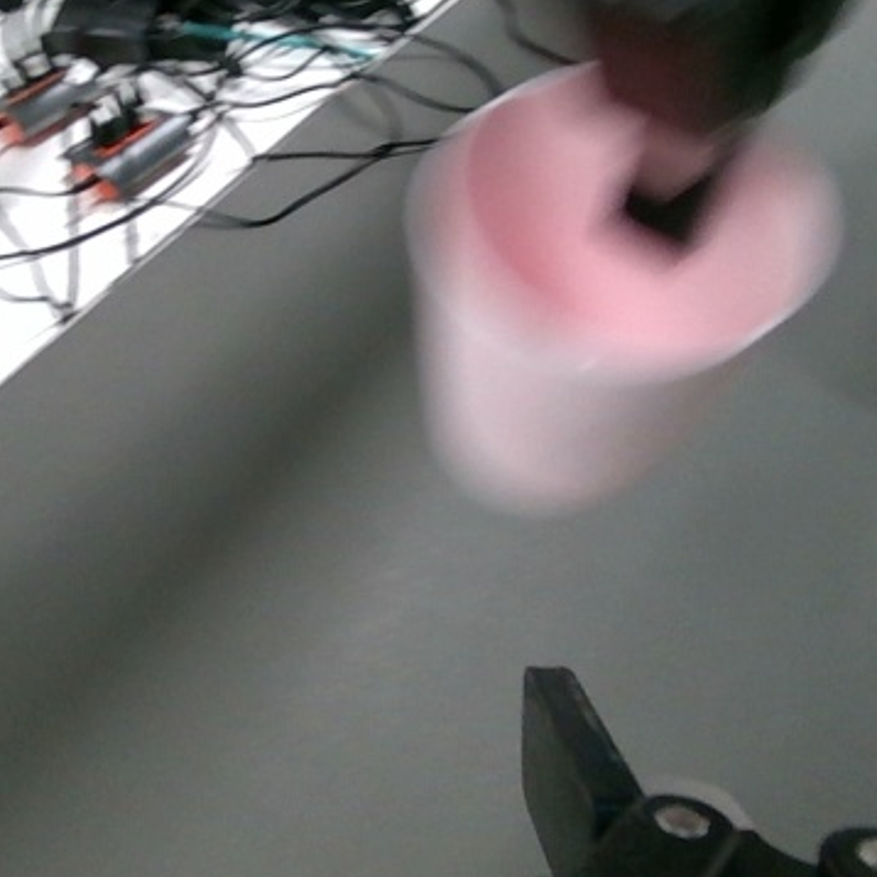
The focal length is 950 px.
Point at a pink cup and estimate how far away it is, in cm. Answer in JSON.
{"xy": [564, 376], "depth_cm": 31.8}
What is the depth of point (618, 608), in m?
0.533
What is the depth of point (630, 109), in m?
0.287
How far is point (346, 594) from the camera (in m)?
0.540
